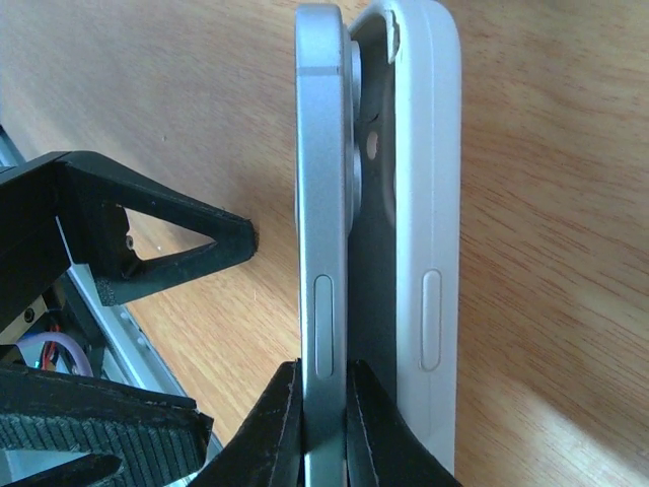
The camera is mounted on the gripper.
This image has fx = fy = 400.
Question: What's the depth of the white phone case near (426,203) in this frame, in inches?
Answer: 2.6 inches

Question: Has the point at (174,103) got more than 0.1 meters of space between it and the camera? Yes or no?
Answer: yes

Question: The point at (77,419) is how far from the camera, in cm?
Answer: 7.2 centimeters

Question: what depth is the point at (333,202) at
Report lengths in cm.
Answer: 6.4 centimeters

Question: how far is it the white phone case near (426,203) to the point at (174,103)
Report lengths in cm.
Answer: 17.0 centimeters

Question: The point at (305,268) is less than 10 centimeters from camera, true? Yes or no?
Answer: yes

